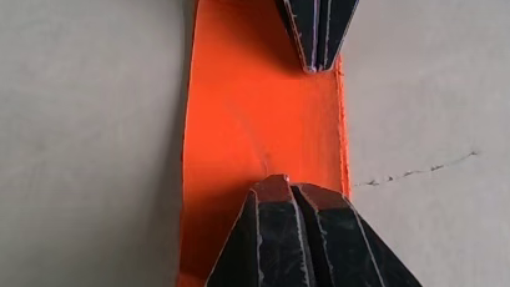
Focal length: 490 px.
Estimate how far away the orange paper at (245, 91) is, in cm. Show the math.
Physical size: about 3.7 cm
Opposite edges: (189, 88), (342, 97)
Apparent size = sqrt((342 - 189)^2 + (97 - 88)^2) = 153 px
Distance = focal length * physical size / apparent size = 490 * 3.7 / 153 = 11.8 cm
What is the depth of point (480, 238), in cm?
11.1
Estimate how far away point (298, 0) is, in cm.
10.9
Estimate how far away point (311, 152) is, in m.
0.11
